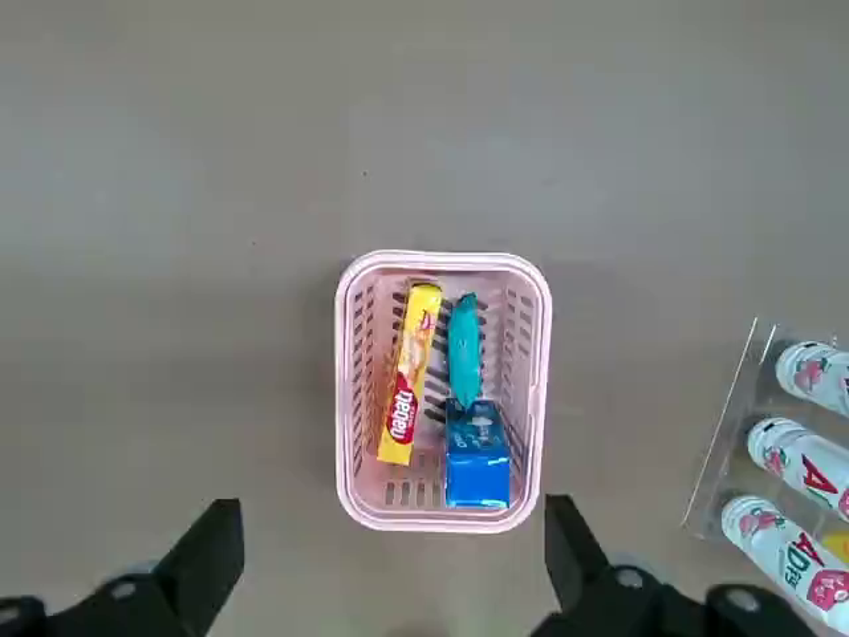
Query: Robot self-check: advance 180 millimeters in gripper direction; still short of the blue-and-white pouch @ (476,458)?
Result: Yes.
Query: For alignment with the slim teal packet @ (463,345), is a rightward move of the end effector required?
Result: Yes.
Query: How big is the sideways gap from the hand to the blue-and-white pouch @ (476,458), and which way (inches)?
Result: right: 2.2
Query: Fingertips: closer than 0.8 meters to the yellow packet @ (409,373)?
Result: Yes.
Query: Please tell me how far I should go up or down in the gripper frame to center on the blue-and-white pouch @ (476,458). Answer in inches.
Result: down: 4.4
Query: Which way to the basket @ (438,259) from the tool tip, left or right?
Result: right
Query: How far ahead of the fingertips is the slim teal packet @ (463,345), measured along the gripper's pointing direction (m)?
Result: 0.433
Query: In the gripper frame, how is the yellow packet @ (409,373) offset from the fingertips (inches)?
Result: left: 0.4, down: 1.8, forward: 15.1
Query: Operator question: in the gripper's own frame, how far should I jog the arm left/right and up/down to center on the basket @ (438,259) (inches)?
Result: right: 0.7, up: 2.9
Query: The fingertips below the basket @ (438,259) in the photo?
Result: Yes.
